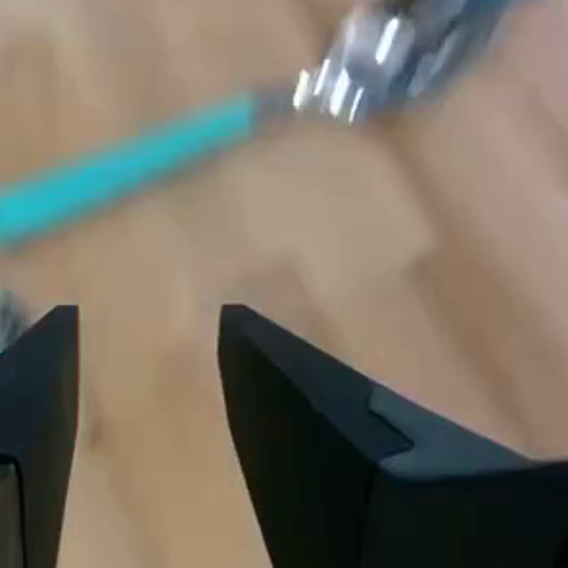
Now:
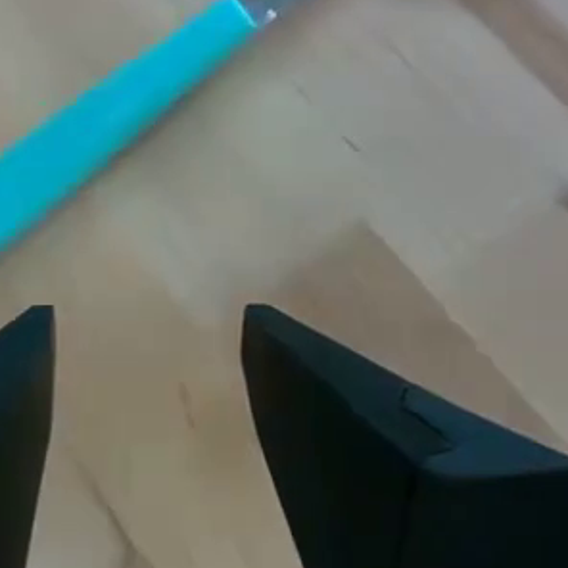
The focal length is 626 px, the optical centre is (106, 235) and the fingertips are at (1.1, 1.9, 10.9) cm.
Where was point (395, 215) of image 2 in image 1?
[308, 258]
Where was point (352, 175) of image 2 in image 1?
[288, 228]
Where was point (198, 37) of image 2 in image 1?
[217, 118]
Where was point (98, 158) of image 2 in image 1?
[139, 176]
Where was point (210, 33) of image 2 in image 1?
[224, 118]
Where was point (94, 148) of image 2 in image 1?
[140, 171]
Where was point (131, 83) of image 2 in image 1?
[172, 134]
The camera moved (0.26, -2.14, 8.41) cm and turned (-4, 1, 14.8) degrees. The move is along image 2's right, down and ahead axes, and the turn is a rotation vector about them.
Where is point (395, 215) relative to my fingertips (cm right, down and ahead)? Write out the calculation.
In image 1: (308, 258)
Lens distortion: small
Without the rotation = (308, 258) rotated by (4, -1, -14.8) degrees = (290, 164)
Disparity in x = 290 − 395 = -105 px
Pixels from centre = 290 − 106 = 184 px
Depth = (focal length × move right − pixels from centre × move ahead) ÷ disparity = (626 × 0.26 − 184 × 8.41) ÷ (-105) = (162.76 − 1547.44) ÷ (-105) = -1384.68 ÷ (-105) = 13.2 cm
Right of the camera = (x − centre x) × depth ÷ focal length = (395 − 106) × 13.2 ÷ 626 = 6.1 cm
Down from the camera = (y − centre y) × depth ÷ focal length = (215 − 235) × 13.2 ÷ 626 = -0.4 cm
From the fingertips = (right, down, depth) − fingertips = (6.1, -0.4, 13.2) − (1.1, 1.9, 10.9) = (5.0, -2.3, 2.3) cm
Between the fingers? no
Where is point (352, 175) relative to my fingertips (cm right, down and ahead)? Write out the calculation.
In image 1: (288, 228)
Lens distortion: small
Without the rotation = (288, 228) rotated by (4, -1, -14.8) degrees = (264, 140)
Disparity in x = 264 − 352 = -88 px
Pixels from centre = 264 − 106 = 158 px
Depth = (focal length × move right − pixels from centre × move ahead) ÷ disparity = (626 × 0.26 − 158 × 8.41) ÷ (-88) = (162.76 − 1328.78) ÷ (-88) = -1166.02 ÷ (-88) = 13.3 cm
Right of the camera = (x − centre x) × depth ÷ focal length = (352 − 106) × 13.3 ÷ 626 = 5.2 cm
Down from the camera = (y − centre y) × depth ÷ focal length = (175 − 235) × 13.3 ÷ 626 = -1.3 cm
From the fingertips = (right, down, depth) − fingertips = (5.2, -1.3, 13.3) − (1.1, 1.9, 10.9) = (4.1, -3.2, 2.4) cm
Between the fingers? no
